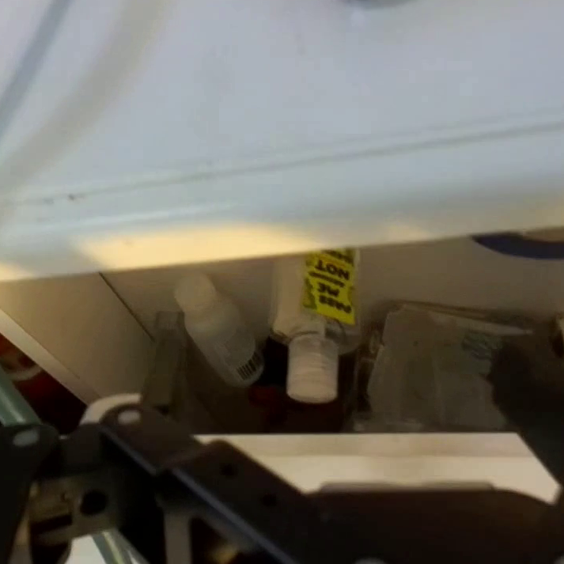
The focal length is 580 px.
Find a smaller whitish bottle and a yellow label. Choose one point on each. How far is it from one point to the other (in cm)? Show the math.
Smaller whitish bottle: pixel (216, 325), depth ≈ 35.2 cm
Yellow label: pixel (328, 292), depth ≈ 31.3 cm
Difference across the image ≈ 6.5 cm
Depth difference = 35.2 − 31.3 = 3.9 cm
Total distance = √(difference across the image² + depth difference²) = √(6.5² + 3.9²) = 7.6 cm
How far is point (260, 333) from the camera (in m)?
0.383
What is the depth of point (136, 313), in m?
0.404
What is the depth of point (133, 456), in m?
0.103
